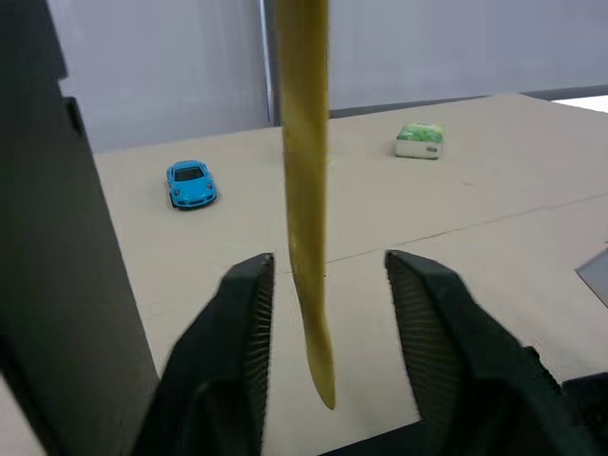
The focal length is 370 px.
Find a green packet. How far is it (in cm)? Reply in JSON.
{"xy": [414, 132], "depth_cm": 47.6}
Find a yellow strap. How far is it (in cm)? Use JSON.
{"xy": [305, 109], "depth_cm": 6.0}
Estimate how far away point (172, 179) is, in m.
0.40
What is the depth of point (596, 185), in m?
0.36
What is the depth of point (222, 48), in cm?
74.9
